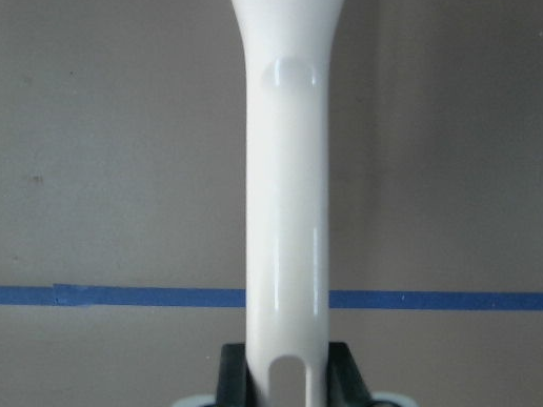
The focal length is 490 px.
farther from camera: the spot at (298,252) or the spot at (38,353)? Answer: spot at (38,353)
farther from camera: the spot at (542,61) or the spot at (353,405)? Answer: spot at (542,61)
farther from camera: the spot at (15,267) or the spot at (256,58)? Answer: spot at (15,267)
